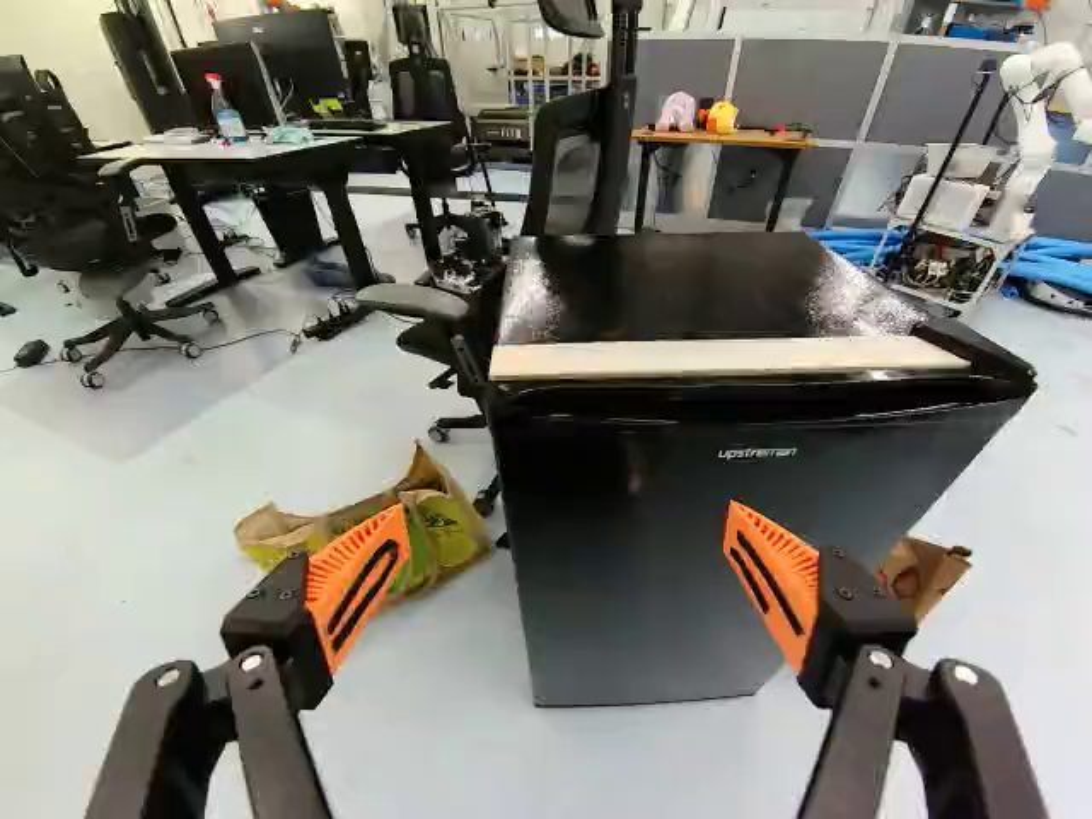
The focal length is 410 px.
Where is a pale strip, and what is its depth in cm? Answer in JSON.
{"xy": [717, 355], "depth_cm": 35.4}
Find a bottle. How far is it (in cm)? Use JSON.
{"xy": [227, 113], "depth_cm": 152.7}
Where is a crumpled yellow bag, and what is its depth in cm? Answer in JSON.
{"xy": [449, 534], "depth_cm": 98.9}
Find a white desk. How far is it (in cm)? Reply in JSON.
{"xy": [256, 152], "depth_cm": 133.3}
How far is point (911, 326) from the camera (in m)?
0.395
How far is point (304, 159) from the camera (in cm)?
139.3
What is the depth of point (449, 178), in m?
2.633
